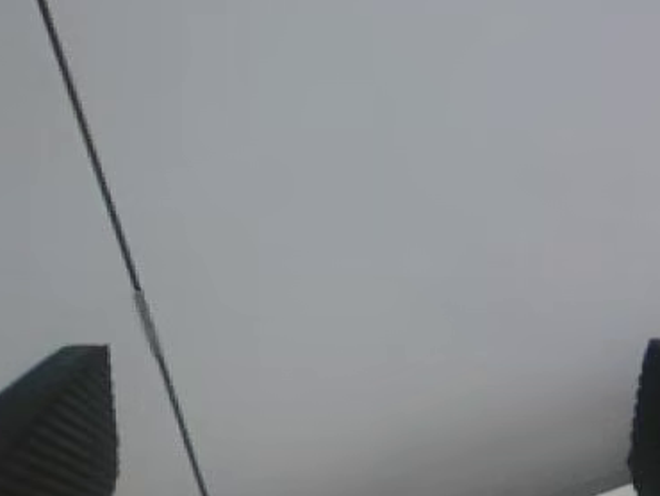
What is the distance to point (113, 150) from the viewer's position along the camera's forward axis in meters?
0.419

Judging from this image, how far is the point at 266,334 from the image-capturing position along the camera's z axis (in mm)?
500

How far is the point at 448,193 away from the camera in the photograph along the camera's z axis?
48.0 centimetres

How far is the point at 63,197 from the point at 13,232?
2.8 cm

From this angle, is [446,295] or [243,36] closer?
[243,36]

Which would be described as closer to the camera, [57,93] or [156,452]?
[57,93]

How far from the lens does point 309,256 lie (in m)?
0.479

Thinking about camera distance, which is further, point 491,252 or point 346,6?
point 491,252

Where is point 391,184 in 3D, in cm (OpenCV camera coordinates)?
(3.1, -3.2, 46.8)

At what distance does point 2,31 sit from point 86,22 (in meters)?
0.033

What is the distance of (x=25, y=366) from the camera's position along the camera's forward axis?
0.467 metres

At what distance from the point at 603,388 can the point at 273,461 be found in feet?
0.713

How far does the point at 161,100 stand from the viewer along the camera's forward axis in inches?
16.25

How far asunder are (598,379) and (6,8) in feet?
1.360

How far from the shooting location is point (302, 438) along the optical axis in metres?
0.548

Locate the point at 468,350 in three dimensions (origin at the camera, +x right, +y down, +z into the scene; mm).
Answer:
(82, 61, 546)

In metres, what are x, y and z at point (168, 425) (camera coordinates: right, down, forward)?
(-0.087, 0.096, 0.515)

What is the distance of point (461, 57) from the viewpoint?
0.439 meters

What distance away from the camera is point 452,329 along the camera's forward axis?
0.534 meters

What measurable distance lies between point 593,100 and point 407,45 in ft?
0.367

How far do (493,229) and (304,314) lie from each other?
11.3 cm
